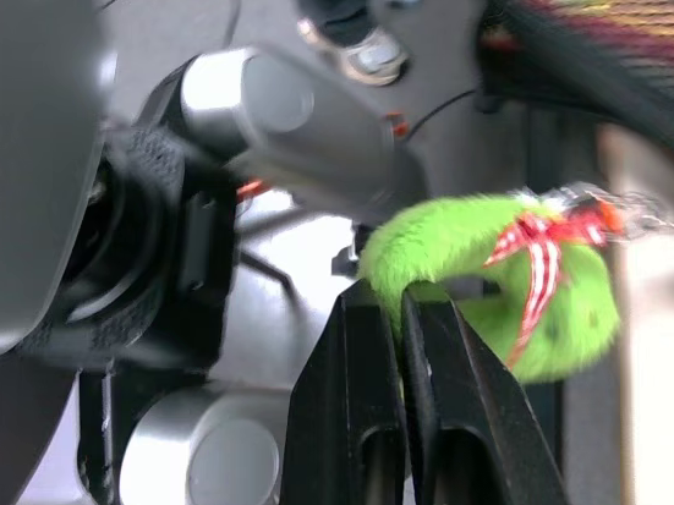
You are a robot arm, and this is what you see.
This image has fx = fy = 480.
Q1. Checking: how far is the spot at (11, 251) from my camera right now? Roughly is fine. Tell me briefly.
A1. The depth is 94 mm.

Q2. In the actual world, the spot at (622, 4) is how far from the spot at (345, 341)? Roughly is fine. Tell me briefly.
A2. About 198 mm.

Q3. Judge whether the spot at (622, 4) lies more than 290 mm away from the camera.
A3. No

Q4. Out of the spot at (42, 149) and the spot at (345, 341), which is closer in? Tell me briefly.
A4. The nearer one is the spot at (345, 341).

Q5. Checking: how far is the spot at (634, 418) from my camera right now? Roughly is fine. Tell me briefly.
A5. Somewhere near 158 mm.

Q6. Find the depth of the spot at (410, 396). Roughly is fine. Tell me briefly.
A6. The spot at (410, 396) sits about 73 mm away.

Q7. If you stretched a string from the spot at (634, 418) straight to the spot at (42, 149), how long would it be? Roughly is fine. Tell me briefly.
A7. About 186 mm apart.

Q8. Compute the norm of the vector from the spot at (382, 257) to the spot at (11, 251). Roughly is fine. Tell me briefly.
A8. Around 73 mm.

